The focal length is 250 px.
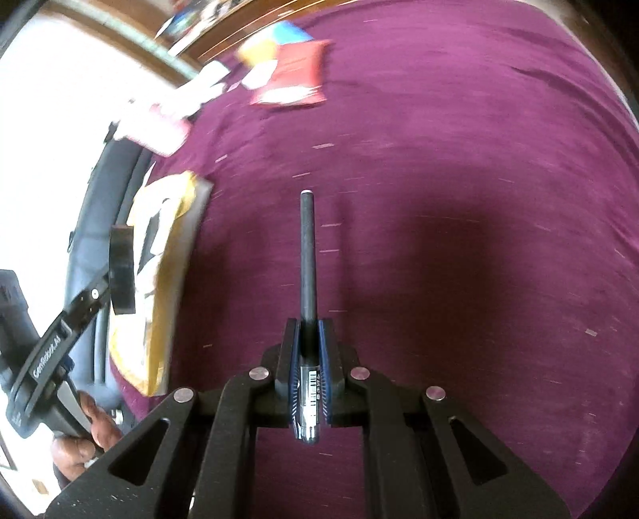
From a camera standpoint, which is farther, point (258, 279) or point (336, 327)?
point (258, 279)

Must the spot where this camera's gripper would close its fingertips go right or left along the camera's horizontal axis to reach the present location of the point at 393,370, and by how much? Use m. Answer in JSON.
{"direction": "right", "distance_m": 0.055}

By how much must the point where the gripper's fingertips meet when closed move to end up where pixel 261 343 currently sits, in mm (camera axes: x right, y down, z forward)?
(-40, 33, 71)

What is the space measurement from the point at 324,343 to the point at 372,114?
20.8 centimetres

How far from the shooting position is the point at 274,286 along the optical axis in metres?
0.207

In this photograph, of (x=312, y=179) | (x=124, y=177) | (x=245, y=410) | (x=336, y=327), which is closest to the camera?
(x=245, y=410)

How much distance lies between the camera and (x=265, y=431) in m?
0.177

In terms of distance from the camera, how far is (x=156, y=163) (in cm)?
46.2

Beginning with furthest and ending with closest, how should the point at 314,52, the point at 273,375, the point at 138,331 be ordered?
the point at 138,331 > the point at 314,52 > the point at 273,375

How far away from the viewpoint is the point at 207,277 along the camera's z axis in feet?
0.843

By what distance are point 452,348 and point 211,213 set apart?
0.923ft

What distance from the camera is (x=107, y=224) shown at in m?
0.925

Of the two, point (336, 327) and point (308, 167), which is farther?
point (308, 167)

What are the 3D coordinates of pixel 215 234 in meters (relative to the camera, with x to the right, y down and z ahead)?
(-0.105, -0.031, 0.267)

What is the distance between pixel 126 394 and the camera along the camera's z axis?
0.329m

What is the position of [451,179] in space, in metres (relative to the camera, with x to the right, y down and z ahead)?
(0.105, -0.061, 0.150)

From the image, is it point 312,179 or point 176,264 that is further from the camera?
point 176,264

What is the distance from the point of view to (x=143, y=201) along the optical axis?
35.1cm

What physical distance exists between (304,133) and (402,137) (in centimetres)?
10.5

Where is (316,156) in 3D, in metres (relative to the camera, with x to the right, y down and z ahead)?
(0.009, -0.100, 0.218)

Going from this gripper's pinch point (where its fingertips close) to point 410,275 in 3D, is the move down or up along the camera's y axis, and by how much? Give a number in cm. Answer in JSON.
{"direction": "up", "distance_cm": 2.8}

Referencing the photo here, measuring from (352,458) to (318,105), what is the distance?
0.336 meters

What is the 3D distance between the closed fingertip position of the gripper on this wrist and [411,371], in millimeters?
73

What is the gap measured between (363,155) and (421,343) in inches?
6.09

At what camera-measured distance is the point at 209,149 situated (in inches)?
13.18

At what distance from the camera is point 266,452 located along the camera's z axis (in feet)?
0.559
